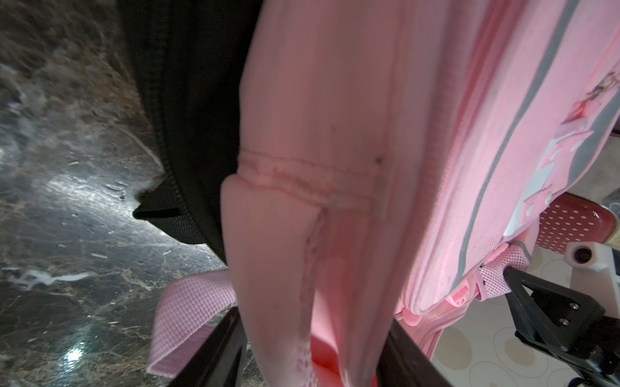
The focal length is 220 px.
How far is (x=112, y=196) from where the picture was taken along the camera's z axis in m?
0.122

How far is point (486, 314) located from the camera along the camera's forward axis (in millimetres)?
652

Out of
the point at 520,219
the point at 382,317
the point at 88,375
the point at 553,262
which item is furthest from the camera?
the point at 553,262

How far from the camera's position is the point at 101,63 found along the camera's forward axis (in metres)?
0.100

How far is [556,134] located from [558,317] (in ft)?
0.714

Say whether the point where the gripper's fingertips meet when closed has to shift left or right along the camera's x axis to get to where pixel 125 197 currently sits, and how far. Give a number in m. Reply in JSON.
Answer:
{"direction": "left", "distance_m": 0.107}

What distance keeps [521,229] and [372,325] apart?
0.300 meters

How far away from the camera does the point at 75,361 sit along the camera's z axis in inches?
5.84

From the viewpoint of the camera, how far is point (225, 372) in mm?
72

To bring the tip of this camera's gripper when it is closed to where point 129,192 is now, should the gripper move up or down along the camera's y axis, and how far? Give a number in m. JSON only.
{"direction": "up", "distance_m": 0.051}

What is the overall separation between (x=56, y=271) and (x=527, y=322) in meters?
0.442

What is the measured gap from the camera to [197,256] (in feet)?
0.548

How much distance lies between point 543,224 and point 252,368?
0.658 metres

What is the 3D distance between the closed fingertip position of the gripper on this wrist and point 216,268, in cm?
11.5

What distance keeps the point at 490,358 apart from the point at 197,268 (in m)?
0.836

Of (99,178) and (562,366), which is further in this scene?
(562,366)

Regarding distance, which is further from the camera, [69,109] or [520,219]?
[520,219]

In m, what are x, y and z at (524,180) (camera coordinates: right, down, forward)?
(0.179, -0.010, 0.179)

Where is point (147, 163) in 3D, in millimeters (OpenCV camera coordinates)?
(-93, -16, 125)

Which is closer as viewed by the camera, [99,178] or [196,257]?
[99,178]

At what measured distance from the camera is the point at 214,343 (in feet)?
0.232

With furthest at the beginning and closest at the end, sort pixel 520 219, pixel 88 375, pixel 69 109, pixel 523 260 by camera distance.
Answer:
pixel 523 260
pixel 520 219
pixel 88 375
pixel 69 109

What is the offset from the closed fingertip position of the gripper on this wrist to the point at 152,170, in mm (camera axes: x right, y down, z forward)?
(-92, -63, 33)

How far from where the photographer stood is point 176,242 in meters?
0.153

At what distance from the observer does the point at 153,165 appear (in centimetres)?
12.7

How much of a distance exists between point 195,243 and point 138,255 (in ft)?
0.112

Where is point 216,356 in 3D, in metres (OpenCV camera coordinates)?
(-0.028, 0.047, 0.066)
